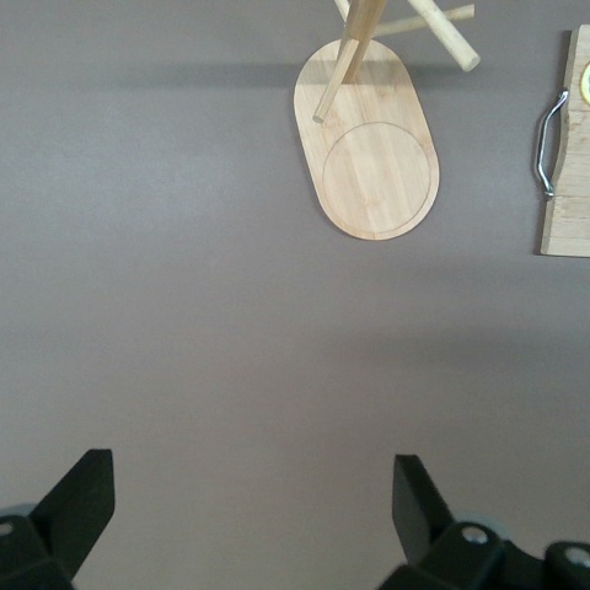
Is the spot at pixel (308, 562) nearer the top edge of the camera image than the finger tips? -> No.
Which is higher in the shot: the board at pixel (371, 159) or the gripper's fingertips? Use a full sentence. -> The board at pixel (371, 159) is higher in the shot.
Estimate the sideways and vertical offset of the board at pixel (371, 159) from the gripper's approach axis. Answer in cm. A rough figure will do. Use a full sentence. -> In gripper coordinates, pointing the fingers straight at the board at pixel (371, 159) calls for a shift of 11 centimeters right and 18 centimeters up.
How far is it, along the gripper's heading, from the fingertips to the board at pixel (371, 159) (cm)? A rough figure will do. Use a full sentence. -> The forward offset of the board at pixel (371, 159) from the gripper's fingertips along the approach axis is 38 centimeters.
